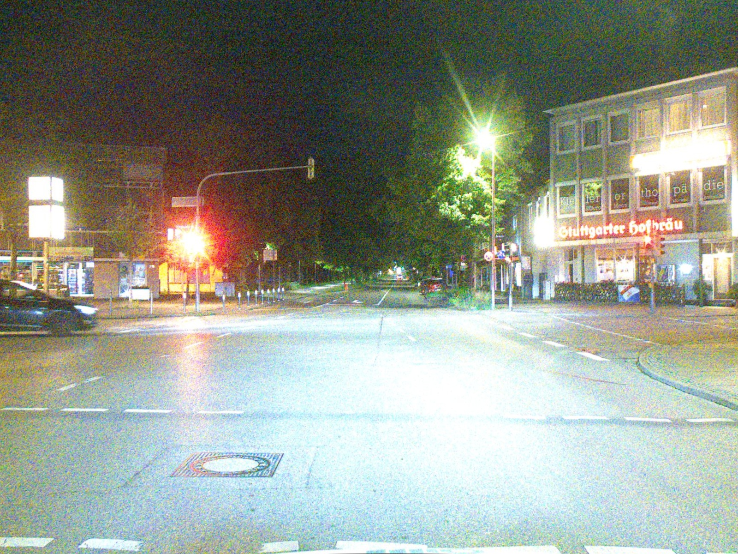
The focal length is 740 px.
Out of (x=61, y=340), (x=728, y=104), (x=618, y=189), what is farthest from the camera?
(x=618, y=189)

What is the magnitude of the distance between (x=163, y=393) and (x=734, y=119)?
31.0m

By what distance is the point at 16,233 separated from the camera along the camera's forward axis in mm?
44599

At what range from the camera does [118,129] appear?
190ft

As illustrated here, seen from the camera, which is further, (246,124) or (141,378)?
(246,124)

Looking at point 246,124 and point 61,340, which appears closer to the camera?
point 61,340

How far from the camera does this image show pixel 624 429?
7697 mm

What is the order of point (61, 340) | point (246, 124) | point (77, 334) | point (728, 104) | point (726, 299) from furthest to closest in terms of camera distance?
point (246, 124) > point (726, 299) > point (728, 104) > point (77, 334) > point (61, 340)

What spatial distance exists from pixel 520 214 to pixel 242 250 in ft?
72.2

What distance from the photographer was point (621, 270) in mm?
44233

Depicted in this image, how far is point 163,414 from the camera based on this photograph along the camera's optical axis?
329 inches

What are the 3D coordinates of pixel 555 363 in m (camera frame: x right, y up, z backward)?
(3.39, -1.50, -13.46)

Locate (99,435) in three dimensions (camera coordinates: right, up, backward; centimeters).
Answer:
(-261, -146, -730)

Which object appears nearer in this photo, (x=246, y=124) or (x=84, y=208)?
(x=84, y=208)

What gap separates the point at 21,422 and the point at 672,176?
33762mm

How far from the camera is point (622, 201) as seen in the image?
4114 cm

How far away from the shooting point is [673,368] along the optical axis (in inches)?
476

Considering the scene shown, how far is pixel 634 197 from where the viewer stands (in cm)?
3670

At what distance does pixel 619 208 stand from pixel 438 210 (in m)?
9.19

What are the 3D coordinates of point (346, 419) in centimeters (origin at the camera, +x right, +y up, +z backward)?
(-24, -145, -795)

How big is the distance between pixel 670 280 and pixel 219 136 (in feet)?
122

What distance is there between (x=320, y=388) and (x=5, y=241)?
4607 cm

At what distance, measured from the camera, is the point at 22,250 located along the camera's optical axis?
5014cm
